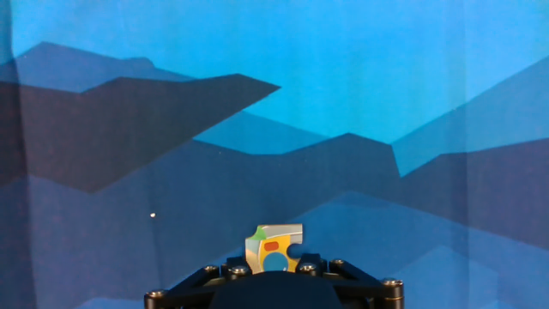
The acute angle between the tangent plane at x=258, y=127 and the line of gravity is 90°.
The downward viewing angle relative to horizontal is 81°.
